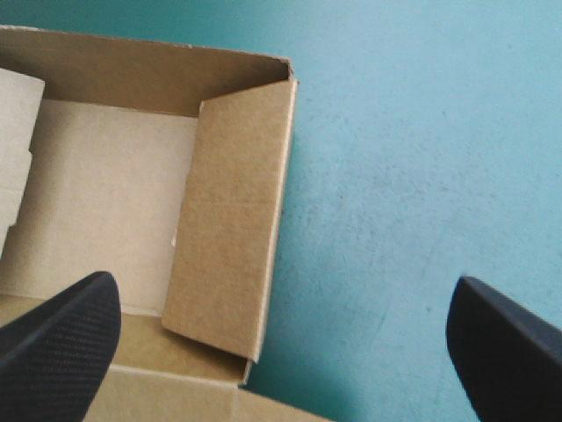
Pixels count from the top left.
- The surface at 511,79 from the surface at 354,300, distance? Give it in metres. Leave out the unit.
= 0.240
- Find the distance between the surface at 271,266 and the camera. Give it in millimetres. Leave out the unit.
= 264
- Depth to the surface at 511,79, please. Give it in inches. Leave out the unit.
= 15.3
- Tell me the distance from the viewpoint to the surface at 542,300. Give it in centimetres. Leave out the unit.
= 35.1
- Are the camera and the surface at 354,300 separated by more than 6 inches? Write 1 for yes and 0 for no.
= 1
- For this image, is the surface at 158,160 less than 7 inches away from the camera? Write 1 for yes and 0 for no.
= 0
